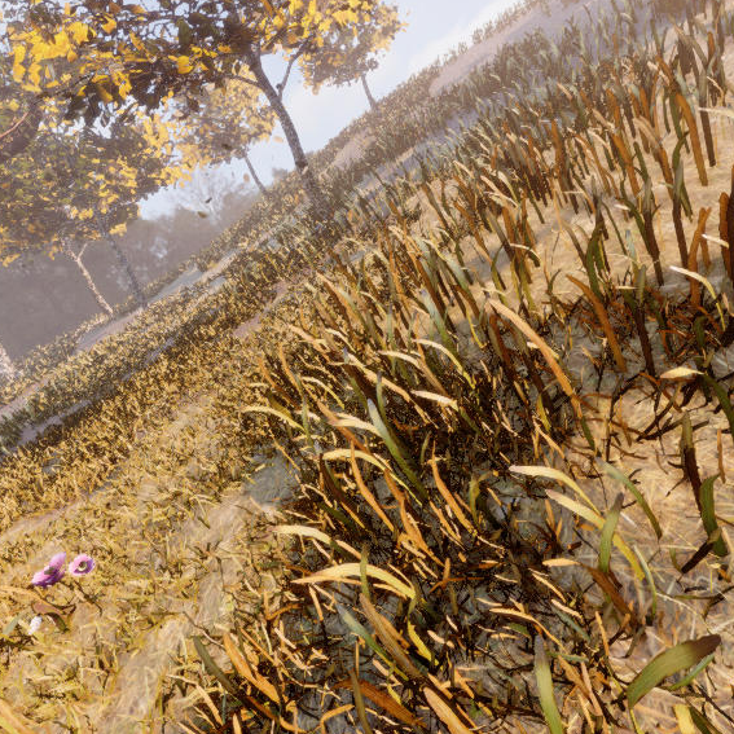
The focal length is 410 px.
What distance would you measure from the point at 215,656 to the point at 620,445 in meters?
3.74

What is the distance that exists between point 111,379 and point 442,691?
1651 centimetres

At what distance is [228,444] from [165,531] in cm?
152

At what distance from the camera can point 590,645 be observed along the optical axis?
6.55 ft

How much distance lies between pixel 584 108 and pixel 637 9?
9.68m

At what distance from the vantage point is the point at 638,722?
1907 mm

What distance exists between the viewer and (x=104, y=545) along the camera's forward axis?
5964 mm

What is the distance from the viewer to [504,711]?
7.25ft

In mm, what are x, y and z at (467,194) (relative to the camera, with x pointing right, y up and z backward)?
(1935, 3326, -8049)

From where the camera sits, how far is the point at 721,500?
2392 millimetres

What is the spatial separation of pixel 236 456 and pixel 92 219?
131ft

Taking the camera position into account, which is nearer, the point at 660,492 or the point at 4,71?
the point at 660,492

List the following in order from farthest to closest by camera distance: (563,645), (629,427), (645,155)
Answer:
(645,155)
(629,427)
(563,645)

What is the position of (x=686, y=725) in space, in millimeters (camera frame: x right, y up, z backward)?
(1068, -1201, -1428)

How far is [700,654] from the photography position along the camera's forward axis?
1188 millimetres

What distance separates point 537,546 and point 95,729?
4.18 metres

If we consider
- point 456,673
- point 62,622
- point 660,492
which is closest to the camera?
point 456,673

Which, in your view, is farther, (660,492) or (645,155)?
(645,155)

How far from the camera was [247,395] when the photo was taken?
7143mm

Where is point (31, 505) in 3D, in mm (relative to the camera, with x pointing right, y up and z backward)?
(-7513, -3098, -9048)

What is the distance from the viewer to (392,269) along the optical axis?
6594 mm

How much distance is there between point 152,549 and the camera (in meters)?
5.64

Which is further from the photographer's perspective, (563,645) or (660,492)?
(660,492)
